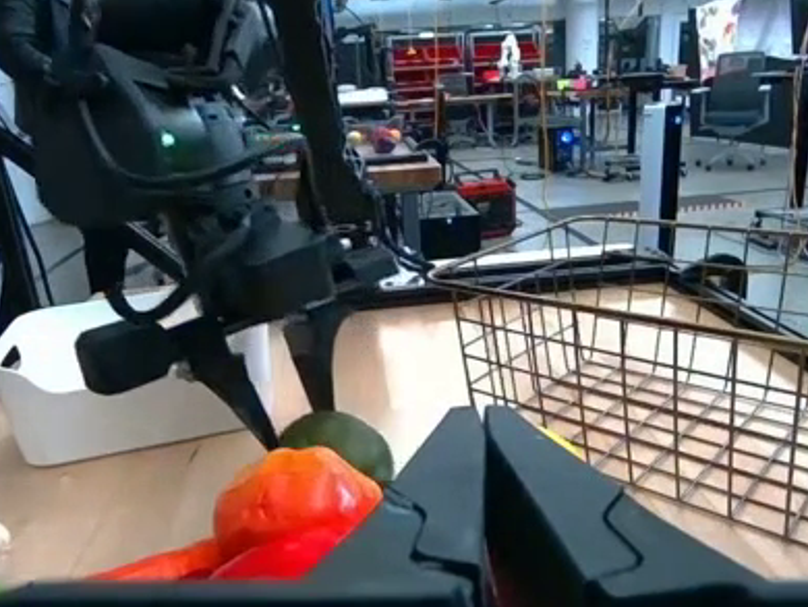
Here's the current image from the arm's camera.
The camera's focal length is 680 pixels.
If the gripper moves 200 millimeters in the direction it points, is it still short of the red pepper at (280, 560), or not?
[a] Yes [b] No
b

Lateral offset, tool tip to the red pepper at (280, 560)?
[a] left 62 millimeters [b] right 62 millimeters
a

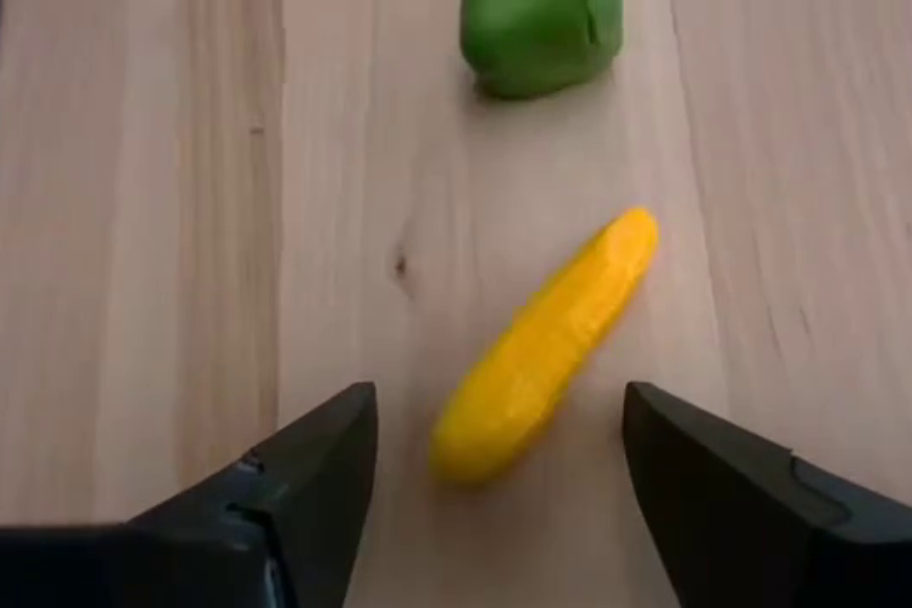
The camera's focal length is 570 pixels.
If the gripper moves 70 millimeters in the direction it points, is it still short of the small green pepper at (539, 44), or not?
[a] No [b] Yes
a

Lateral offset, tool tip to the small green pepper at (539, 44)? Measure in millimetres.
right 7 millimeters

